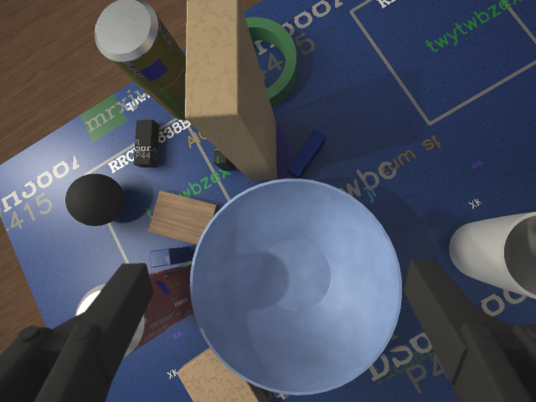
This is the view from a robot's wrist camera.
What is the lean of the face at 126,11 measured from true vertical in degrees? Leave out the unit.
90

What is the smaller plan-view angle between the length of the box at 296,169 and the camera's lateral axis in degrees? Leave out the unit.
55

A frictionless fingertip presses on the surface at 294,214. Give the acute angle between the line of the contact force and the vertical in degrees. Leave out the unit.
42

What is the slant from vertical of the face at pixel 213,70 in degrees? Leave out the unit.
90

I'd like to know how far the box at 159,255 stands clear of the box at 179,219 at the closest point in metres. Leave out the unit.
0.005

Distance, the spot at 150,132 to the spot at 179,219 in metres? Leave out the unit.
0.103

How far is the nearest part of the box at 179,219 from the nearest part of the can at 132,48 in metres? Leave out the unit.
0.085

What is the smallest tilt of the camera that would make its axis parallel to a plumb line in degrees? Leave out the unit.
10

